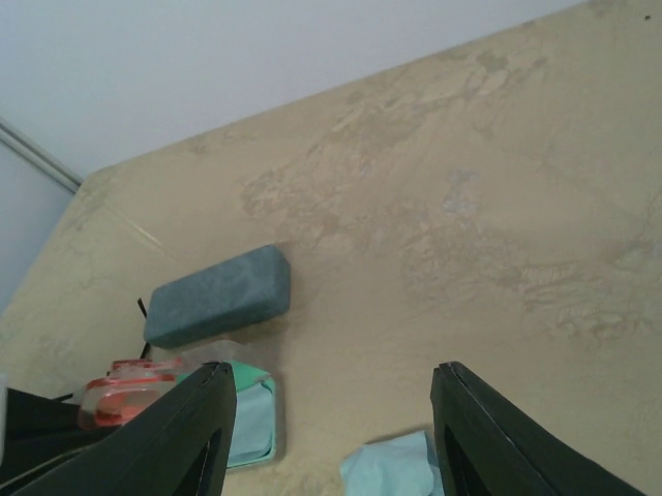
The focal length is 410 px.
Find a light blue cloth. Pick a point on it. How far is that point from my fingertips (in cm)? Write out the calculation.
Where the fingertips would meet: at (333, 386), depth: about 9.6 cm
Light blue cloth: at (256, 405), depth: about 34.7 cm
Ahead = object depth - fingertip depth = 34.7 - 9.6 = 25.1 cm
Right of the fingertips: about -6.5 cm
Down from the fingertips: about 10.4 cm
Total distance = sqrt(ahead^2 + right^2 + down^2) = sqrt(25.1^2 + (-6.5)^2 + 10.4^2) = 27.9 cm
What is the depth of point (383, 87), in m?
0.538
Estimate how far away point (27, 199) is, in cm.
75.6
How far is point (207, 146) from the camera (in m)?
0.659
